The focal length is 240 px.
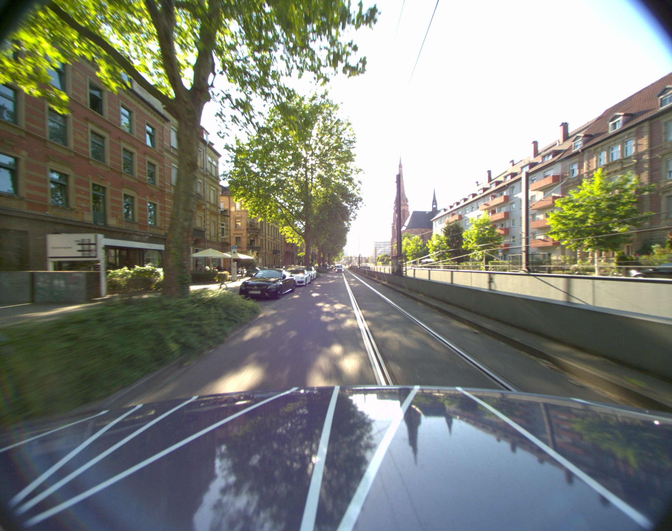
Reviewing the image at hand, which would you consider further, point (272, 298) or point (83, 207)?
point (83, 207)

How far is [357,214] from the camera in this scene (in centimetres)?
3513

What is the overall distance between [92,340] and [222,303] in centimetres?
309

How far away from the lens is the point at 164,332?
159 inches

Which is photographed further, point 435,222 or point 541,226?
point 435,222

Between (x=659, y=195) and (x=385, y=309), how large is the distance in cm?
3276

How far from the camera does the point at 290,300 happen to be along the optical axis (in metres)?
11.3

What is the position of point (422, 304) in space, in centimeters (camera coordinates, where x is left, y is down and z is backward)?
(-314, 134, -867)

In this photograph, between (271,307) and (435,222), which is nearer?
(271,307)

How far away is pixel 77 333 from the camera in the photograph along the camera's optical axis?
3.36 meters

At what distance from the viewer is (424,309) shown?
842 cm

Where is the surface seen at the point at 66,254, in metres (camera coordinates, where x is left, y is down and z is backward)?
(11.30, -0.56, -9.84)

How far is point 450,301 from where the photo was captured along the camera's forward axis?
300 inches

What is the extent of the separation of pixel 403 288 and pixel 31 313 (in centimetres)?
1509

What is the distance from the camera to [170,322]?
4.45 metres

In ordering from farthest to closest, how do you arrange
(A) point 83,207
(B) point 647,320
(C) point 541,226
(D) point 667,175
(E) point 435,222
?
(E) point 435,222, (C) point 541,226, (D) point 667,175, (A) point 83,207, (B) point 647,320

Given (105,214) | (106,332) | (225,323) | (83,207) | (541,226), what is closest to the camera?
(106,332)

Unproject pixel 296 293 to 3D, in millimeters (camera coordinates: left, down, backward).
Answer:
(2426, 1512, -13931)

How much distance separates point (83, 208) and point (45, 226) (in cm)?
251

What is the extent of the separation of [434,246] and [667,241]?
98.7 ft

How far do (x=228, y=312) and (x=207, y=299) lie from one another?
0.70 metres

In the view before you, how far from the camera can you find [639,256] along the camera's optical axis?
2076 cm

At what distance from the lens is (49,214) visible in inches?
518
